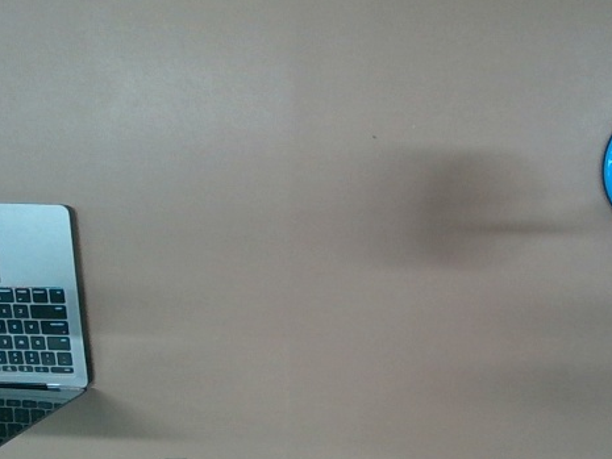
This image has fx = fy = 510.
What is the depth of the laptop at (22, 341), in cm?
53.5
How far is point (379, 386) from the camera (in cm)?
58.6
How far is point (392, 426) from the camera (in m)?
0.60
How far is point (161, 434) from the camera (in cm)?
60.5
